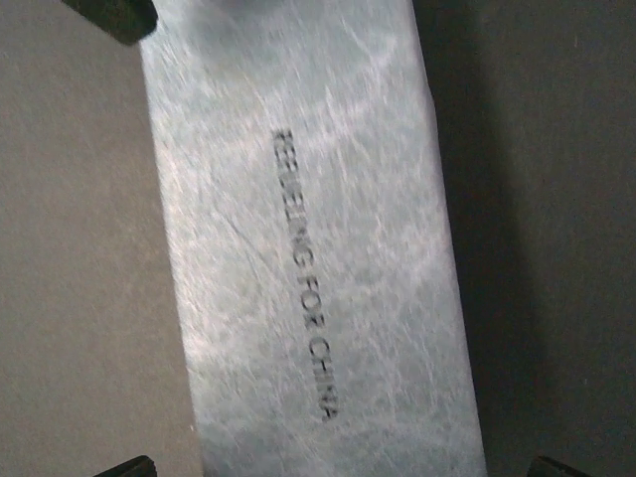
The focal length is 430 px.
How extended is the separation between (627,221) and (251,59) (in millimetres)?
107

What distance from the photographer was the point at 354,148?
95 mm

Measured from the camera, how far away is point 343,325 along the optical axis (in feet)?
0.314

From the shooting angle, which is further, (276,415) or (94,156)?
(94,156)

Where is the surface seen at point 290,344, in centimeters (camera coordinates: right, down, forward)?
(-0.6, 2.4, 9.8)

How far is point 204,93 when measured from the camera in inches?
4.02

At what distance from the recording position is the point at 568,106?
0.382 ft

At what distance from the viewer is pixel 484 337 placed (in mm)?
121

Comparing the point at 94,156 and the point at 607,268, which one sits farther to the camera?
the point at 94,156

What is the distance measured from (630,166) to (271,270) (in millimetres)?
100

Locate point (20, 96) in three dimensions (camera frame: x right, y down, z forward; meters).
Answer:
(-0.107, -0.051, 0.157)

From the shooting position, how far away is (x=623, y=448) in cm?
11.3

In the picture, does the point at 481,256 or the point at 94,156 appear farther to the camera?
the point at 94,156

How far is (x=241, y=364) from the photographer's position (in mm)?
100

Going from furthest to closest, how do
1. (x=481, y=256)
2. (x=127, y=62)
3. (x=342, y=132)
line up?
(x=127, y=62)
(x=481, y=256)
(x=342, y=132)

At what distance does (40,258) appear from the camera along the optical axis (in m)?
0.155

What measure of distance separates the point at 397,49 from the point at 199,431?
0.099 metres

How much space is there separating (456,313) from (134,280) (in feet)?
0.350

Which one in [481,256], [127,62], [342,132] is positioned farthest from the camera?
[127,62]

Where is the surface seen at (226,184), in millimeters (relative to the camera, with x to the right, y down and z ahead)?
(-21, -13, 101)

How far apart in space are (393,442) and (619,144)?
0.099 m

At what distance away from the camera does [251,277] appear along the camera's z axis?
3.93 inches

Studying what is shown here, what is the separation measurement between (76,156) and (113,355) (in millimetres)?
70
